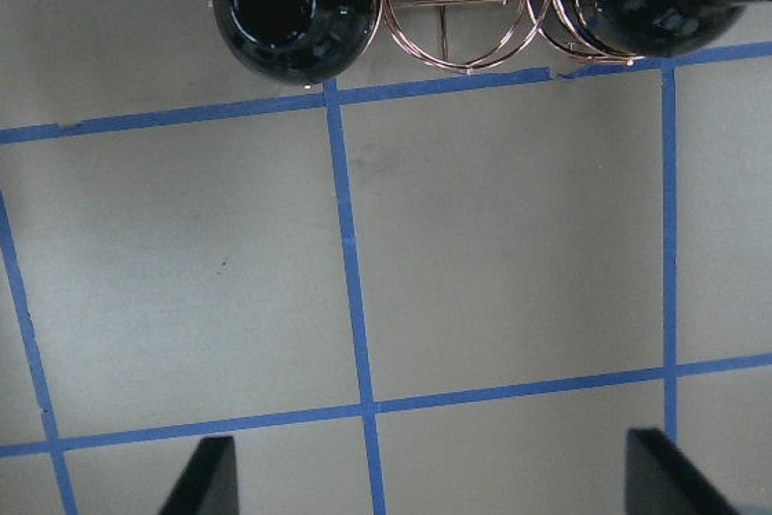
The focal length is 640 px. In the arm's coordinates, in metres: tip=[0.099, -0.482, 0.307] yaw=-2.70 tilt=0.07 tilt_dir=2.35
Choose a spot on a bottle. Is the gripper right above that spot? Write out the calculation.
Bottle: pixel (295, 2)
Spot straight below the gripper: (386, 222)
Offset right in the picture ≈ -0.033 m
Offset up in the picture ≈ 0.114 m
Picture right, in the arm's axes = (cos(yaw), sin(yaw)) = (cos(-2.70), sin(-2.70)) = (-0.904, -0.427)
Picture up, in the arm's axes = (-sin(yaw), cos(yaw)) = (0.427, -0.904)
Move = offset right × picture right + offset up × picture up = -0.033 × (-0.904, -0.427) + 0.114 × (0.427, -0.904) = (0.079, -0.089) m
New position = tip + move = (0.099, -0.482) + (0.079, -0.089) = (0.178, -0.571) m
Distance to move = √(0.079² + (-0.089)²) = 0.119 m
Lined up (within 0.02 m)? 0.119 ≥ 0.02, so no
